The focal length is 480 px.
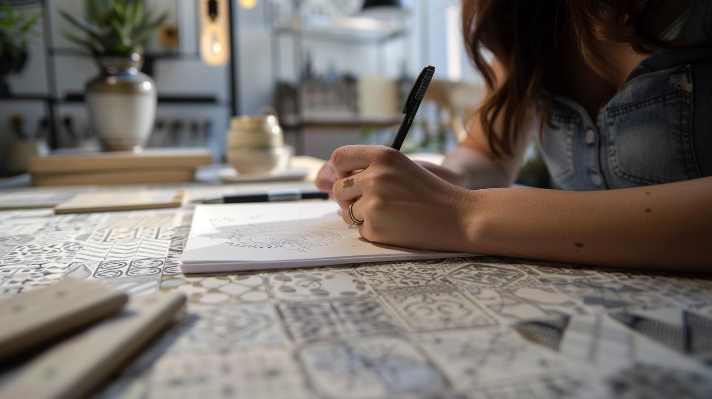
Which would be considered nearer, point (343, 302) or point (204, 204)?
point (343, 302)

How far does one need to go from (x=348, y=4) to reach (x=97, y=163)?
10.9 ft

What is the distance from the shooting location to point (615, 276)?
37 centimetres

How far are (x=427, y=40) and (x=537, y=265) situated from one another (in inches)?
147

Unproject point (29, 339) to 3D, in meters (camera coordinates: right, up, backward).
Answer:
(-0.15, -0.06, -0.22)

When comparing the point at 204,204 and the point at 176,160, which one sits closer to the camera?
the point at 204,204

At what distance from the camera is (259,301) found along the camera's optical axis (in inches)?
12.6

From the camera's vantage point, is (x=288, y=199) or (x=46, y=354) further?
(x=288, y=199)

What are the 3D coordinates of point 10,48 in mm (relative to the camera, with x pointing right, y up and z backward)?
(-1615, 704, -2242)

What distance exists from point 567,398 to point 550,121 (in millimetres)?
609

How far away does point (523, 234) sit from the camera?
0.41 m

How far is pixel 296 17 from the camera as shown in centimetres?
338

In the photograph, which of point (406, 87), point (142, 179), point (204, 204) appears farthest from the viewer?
point (406, 87)

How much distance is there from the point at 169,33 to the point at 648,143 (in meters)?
2.95

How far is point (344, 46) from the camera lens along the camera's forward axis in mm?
3928

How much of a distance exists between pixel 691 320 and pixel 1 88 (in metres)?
2.87

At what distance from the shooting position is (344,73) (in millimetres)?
3877

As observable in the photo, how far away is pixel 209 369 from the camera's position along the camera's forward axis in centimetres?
23

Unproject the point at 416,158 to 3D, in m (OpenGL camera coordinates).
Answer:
(0.12, 0.08, -0.94)

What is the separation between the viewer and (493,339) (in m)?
0.26

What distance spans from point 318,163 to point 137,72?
0.52 metres

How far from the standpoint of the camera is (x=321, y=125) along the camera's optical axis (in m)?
3.43

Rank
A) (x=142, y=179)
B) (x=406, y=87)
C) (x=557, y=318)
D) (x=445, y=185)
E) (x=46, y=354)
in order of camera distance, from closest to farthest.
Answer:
(x=46, y=354), (x=557, y=318), (x=445, y=185), (x=142, y=179), (x=406, y=87)
